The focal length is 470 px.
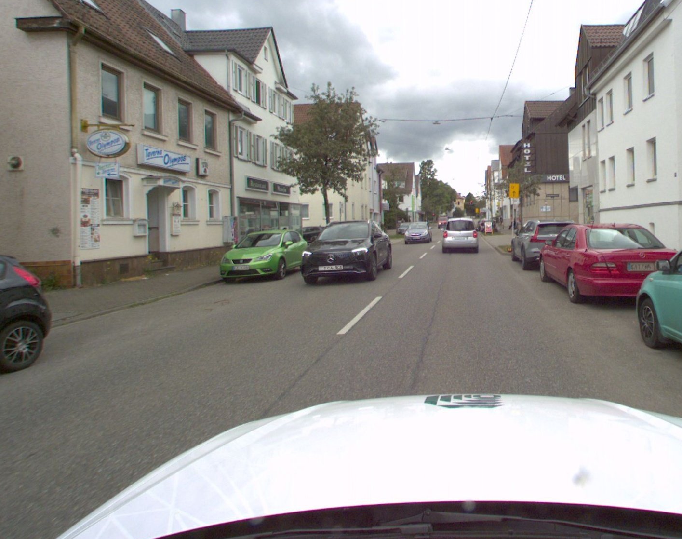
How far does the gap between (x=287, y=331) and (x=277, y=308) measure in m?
2.28

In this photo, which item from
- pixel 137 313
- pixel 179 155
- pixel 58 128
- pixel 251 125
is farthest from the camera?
pixel 251 125

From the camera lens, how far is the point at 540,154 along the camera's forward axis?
34853 millimetres

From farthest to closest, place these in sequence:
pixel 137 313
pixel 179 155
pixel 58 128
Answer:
pixel 179 155
pixel 58 128
pixel 137 313

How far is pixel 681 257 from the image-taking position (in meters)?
4.24

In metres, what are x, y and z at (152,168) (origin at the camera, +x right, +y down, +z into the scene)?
(-5.51, -3.14, 15.90)

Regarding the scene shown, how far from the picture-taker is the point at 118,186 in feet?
49.1

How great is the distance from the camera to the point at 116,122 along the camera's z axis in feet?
48.0

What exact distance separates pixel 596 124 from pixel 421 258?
33.5ft

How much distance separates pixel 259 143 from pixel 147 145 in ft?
27.7

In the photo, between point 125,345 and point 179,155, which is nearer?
point 125,345

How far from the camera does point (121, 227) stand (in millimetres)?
14807

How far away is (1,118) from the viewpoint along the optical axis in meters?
13.4

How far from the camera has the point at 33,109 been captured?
13.1 metres

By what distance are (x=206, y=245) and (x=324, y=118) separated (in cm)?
778

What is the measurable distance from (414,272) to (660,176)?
832cm

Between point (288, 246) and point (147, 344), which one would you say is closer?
point (147, 344)

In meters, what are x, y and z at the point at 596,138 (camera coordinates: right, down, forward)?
(11.52, -5.79, 18.76)

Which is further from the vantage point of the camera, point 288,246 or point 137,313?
point 288,246

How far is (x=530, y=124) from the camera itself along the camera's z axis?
37.4 meters

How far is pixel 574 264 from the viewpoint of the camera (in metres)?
7.46

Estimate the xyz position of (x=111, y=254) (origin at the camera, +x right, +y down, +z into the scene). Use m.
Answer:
(-5.88, -0.49, 14.48)

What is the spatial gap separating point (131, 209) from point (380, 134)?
1216 centimetres
